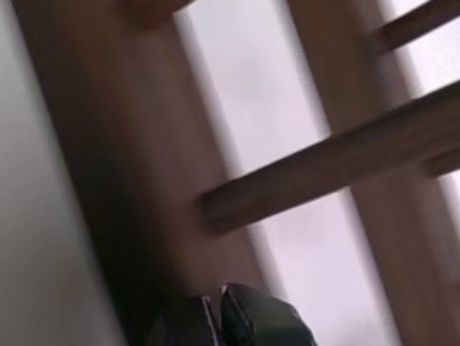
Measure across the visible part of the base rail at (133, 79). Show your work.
True size ≈ 2.6 cm
Opposite edges: (47, 109), (188, 61)
Apparent size = √((188 − 47)² + (109 − 61)²) = 149 px
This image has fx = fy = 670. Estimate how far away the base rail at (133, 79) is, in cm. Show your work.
Depth = focal length × true size ÷ apparent size = 670 × 2.6 ÷ 149 = 11.7 cm
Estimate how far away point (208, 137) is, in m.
0.117
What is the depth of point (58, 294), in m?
0.114
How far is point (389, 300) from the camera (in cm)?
17.7
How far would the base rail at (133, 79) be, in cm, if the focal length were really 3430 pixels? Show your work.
Depth = focal length × true size ÷ apparent size = 3430 × 2.6 ÷ 149 = 59.9 cm
